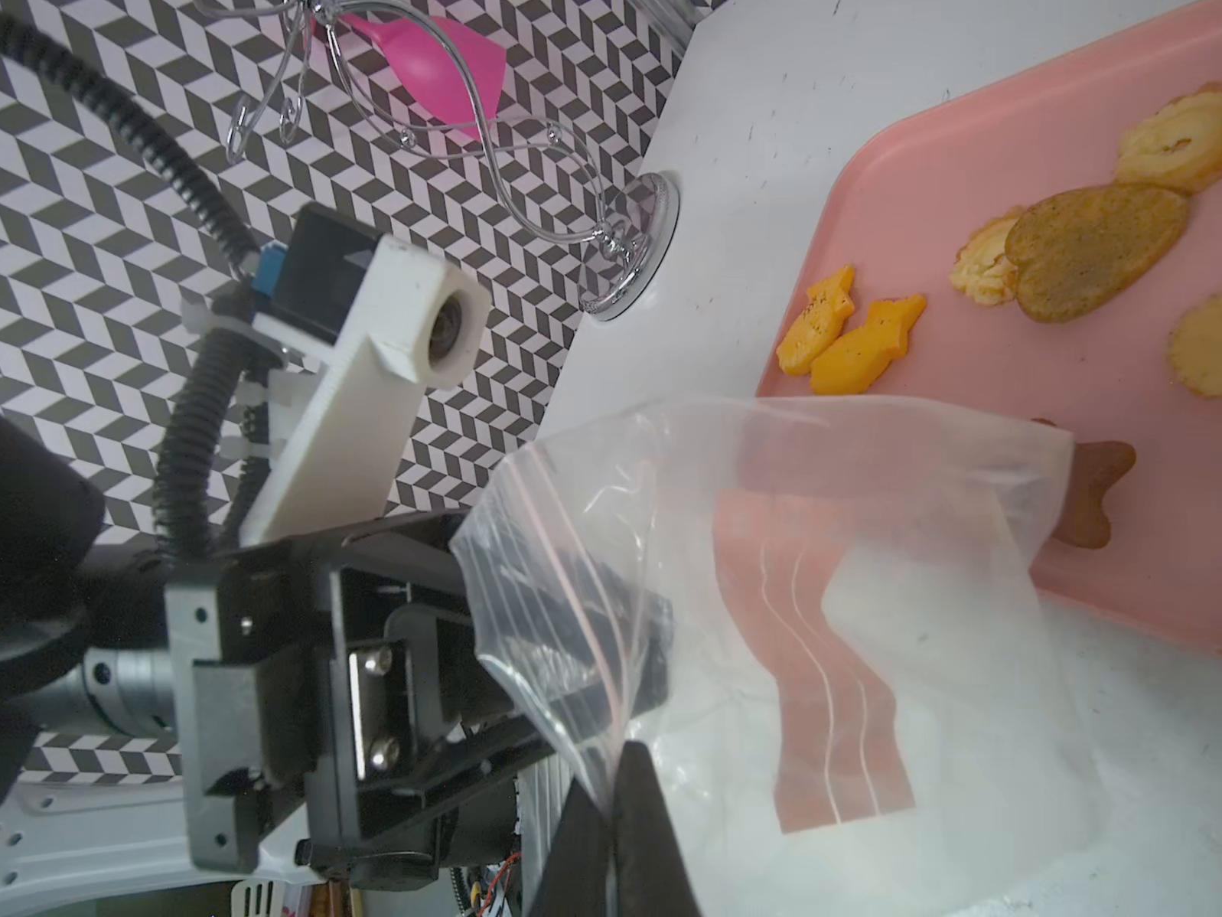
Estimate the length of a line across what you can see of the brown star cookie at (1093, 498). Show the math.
Physical size ≈ 3.5 cm
Endpoints: (1081, 547), (1108, 441)
Apparent size = √((1108 - 1081)² + (547 - 441)²) = 109 px
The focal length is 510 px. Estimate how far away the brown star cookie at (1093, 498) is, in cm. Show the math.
Depth = focal length · physical size / apparent size = 510 · 3.5 / 109 = 16.4 cm
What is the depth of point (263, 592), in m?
0.120
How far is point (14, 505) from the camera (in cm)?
12.9
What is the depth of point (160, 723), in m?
0.148
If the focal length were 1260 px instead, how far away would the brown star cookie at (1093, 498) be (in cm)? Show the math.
Depth = focal length · physical size / apparent size = 1260 · 3.5 / 109 = 40.5 cm
